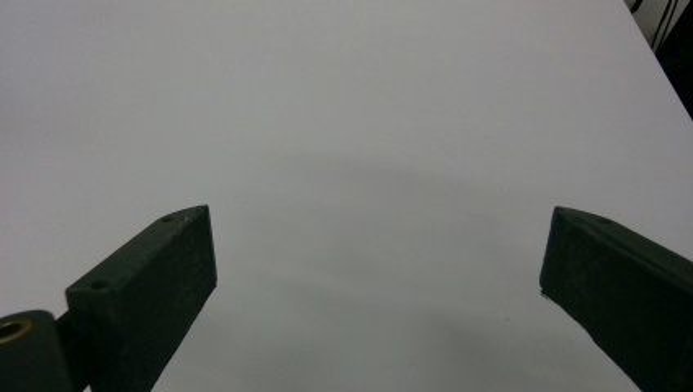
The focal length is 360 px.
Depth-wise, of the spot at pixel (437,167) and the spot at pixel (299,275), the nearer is the spot at pixel (299,275).
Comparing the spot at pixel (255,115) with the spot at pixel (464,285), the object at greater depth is the spot at pixel (255,115).
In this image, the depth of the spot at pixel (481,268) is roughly 13.1 cm.
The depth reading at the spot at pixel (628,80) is 21.6 cm.
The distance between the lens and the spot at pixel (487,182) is 15.8 cm.
